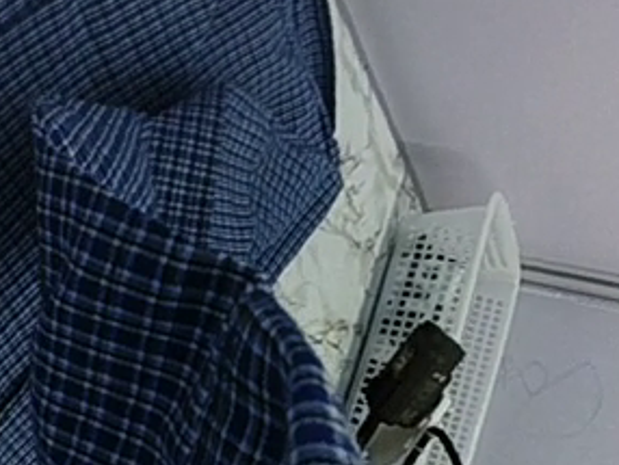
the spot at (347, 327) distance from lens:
0.699 metres
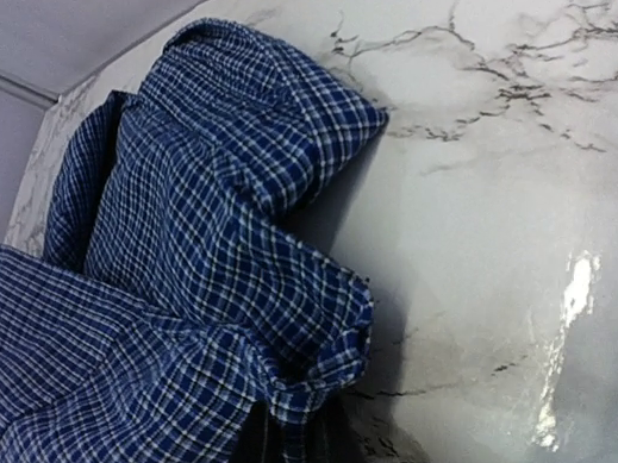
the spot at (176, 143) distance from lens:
0.152 metres
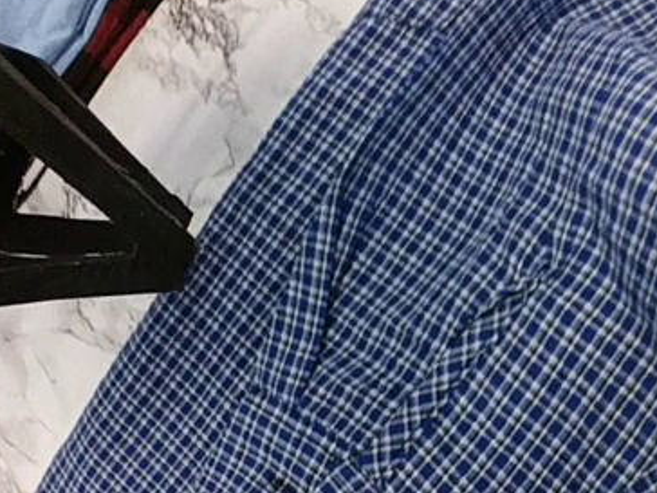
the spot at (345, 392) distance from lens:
0.188 metres
